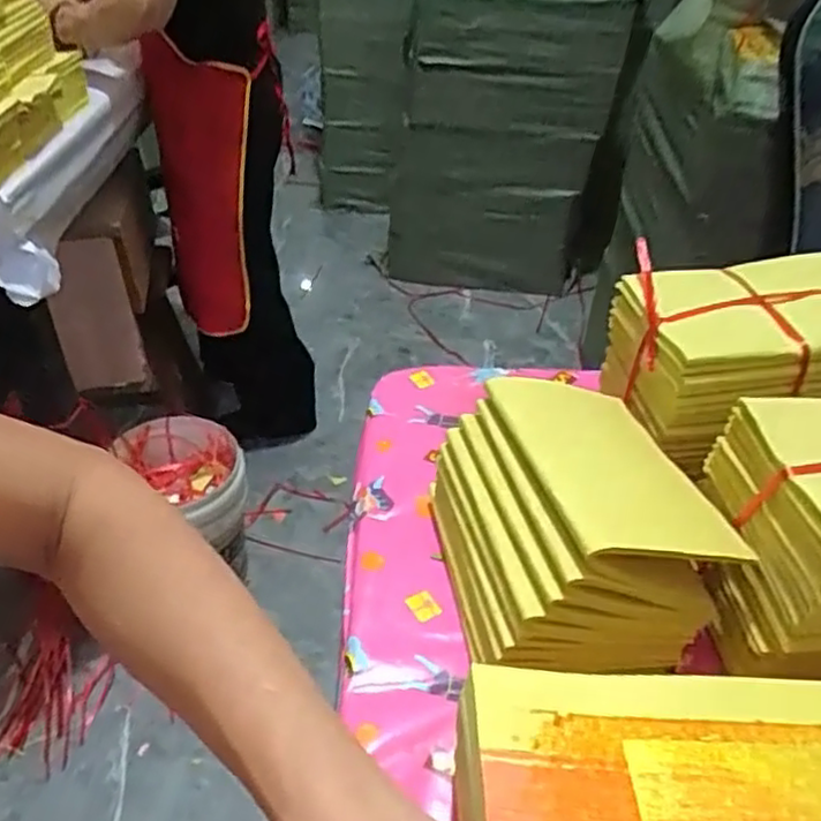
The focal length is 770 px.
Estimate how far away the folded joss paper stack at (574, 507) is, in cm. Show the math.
Edge pixels: (441, 547), (751, 549)
True span ≈ 19.7 cm
Span in pixels = √((751 - 441)² + (549 - 547)²) = 310 px
Distance = focal length · true span / span in pixels = 770 · 19.7 / 310 = 48.9 cm
